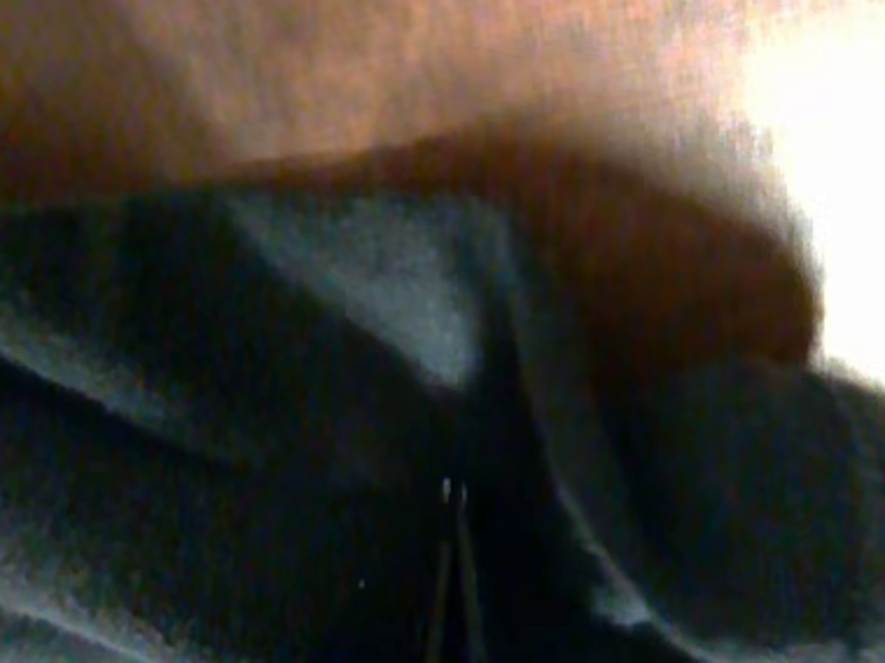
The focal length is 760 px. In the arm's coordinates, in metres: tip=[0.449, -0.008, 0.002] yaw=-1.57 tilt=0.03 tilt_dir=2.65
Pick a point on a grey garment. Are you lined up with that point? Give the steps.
Grey garment: pixel (96, 421)
Going straight down, the gripper lands at: (449, 519)
Gap right in the picture: about -0.041 m
Gap up in the picture: about 0.015 m
Picture right, in the arm's axes = (cos(yaw), sin(yaw)) = (cos(-1.57), sin(-1.57)) = (0.001, -1.000)
Picture up, in the arm's axes = (-sin(yaw), cos(yaw)) = (1.000, 0.001)
Move = gap right * picture right + gap up * picture up = -0.041 * (0.001, -1.000) + 0.015 * (1.000, 0.001) = (0.015, 0.041) m
Goal = tip + move = (0.449, -0.008) + (0.015, 0.041) = (0.464, 0.033) m
Length of the move = sqrt(0.015^2 + 0.041^2) = 0.044 m
Lined up (within 0.02 m)? 0.044 >= 0.02, so no
